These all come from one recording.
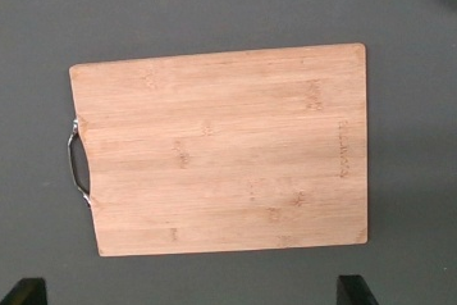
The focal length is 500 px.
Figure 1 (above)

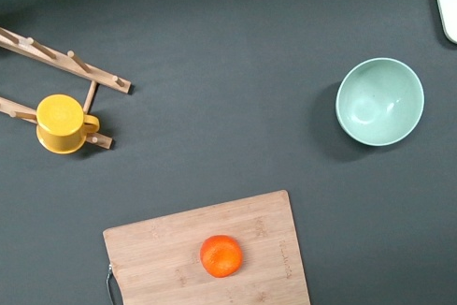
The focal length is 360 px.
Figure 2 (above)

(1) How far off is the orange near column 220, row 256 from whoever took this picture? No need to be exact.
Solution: 58cm
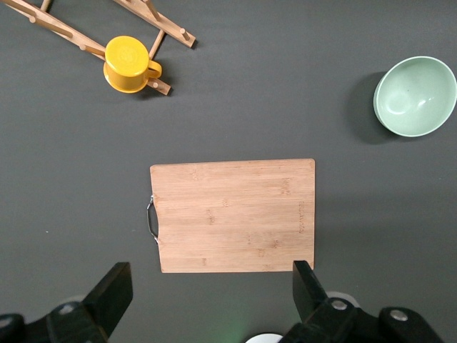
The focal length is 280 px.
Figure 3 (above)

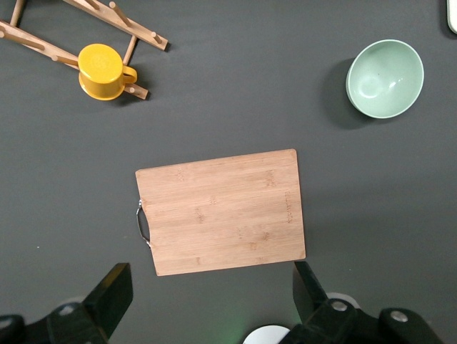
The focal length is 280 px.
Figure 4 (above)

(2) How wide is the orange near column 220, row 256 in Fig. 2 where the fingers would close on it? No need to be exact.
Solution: 7cm
